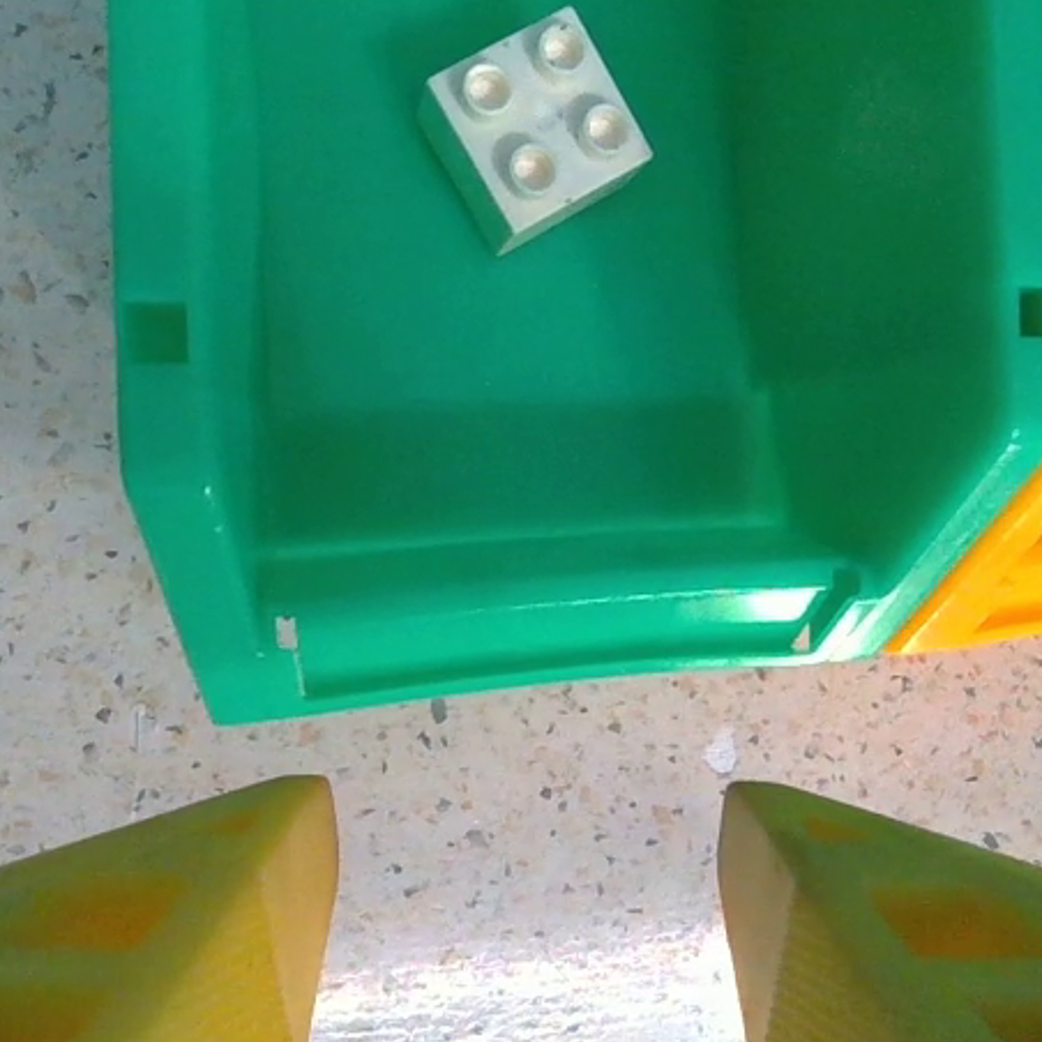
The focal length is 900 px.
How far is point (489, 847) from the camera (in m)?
0.19
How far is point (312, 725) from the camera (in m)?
0.18
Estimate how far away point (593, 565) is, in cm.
14.7
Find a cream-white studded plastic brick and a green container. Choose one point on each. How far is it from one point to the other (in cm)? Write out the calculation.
Cream-white studded plastic brick: at (531, 130), depth ≈ 16.3 cm
Green container: at (706, 429), depth ≈ 19.1 cm
Difference in the image plane ≈ 6.5 cm
Depth difference = 19.1 - 16.3 = 2.8 cm
Distance = √(difference in the image plane² + depth difference²) = √(6.5² + 2.8²) = 7.1 cm
